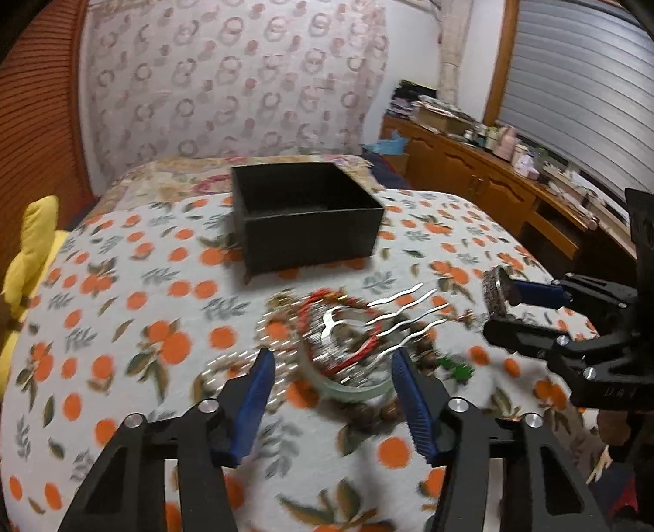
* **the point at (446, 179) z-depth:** 1579 mm
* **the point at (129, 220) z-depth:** 281 mm
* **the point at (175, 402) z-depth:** 133 mm
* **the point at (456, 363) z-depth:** 184 mm
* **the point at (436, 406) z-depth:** 74 mm
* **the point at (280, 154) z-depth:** 2043 mm
